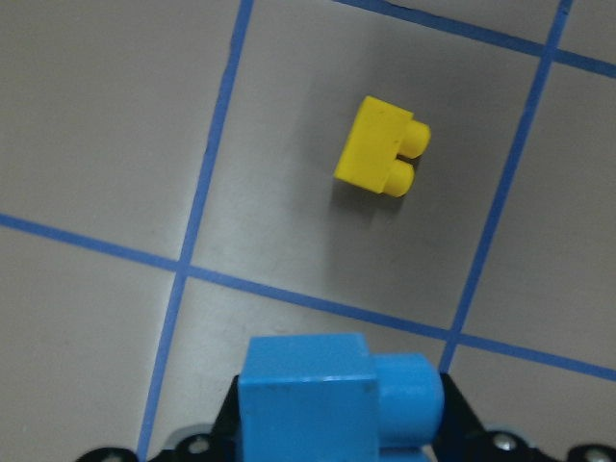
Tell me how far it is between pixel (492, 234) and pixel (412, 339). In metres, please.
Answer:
0.11 metres.
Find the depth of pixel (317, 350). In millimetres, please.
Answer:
131 millimetres.
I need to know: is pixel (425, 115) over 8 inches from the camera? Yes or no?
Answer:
Yes.
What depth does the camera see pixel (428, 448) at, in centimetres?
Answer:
21 centimetres.
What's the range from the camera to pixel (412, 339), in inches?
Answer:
15 inches.
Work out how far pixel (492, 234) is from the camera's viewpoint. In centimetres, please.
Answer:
37 centimetres.
